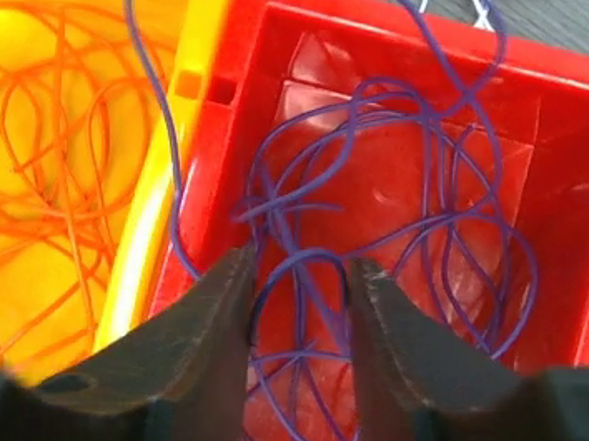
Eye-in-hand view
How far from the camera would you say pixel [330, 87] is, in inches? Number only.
9.1
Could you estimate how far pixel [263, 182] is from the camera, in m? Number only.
0.230
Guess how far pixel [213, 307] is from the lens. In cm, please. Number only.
10.8
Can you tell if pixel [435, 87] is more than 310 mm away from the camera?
No
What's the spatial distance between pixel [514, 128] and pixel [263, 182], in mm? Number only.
89
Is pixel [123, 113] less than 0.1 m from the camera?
No
